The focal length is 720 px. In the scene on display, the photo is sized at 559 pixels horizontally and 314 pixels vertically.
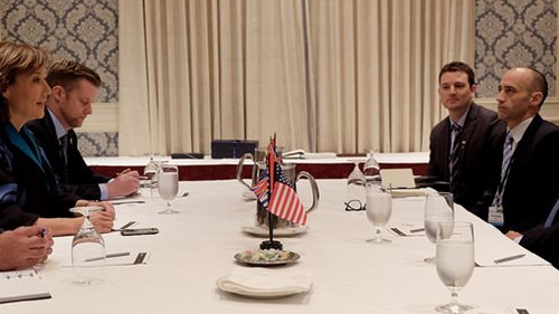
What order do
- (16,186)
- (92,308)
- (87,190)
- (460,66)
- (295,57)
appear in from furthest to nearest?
(295,57)
(460,66)
(87,190)
(16,186)
(92,308)

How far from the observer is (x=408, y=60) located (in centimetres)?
601

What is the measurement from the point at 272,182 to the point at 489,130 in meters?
2.59

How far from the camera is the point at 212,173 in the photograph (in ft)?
17.4

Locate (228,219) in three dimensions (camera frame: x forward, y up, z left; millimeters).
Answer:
(2630, -229, 186)

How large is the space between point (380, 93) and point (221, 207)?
343 cm

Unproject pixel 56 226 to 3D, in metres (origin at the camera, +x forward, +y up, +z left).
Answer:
(2.28, -0.22, 0.70)

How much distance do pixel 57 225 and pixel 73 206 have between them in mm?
657

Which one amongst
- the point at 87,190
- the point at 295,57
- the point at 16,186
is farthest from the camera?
the point at 295,57

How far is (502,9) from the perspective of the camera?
19.6 feet

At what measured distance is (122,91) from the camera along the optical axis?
19.8 ft

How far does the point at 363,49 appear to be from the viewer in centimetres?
603

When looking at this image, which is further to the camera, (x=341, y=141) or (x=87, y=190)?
(x=341, y=141)

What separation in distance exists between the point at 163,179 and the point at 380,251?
3.22ft

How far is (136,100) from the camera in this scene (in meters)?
6.04

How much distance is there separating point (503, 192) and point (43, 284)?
2588 mm

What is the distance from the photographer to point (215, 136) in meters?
6.08

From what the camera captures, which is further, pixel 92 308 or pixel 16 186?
pixel 16 186

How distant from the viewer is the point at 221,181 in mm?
3880

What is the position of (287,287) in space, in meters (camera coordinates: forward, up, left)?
(1.53, -0.28, -0.02)

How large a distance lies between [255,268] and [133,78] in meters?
4.52

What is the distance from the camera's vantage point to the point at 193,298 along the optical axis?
156 cm

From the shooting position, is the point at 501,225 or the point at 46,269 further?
the point at 501,225
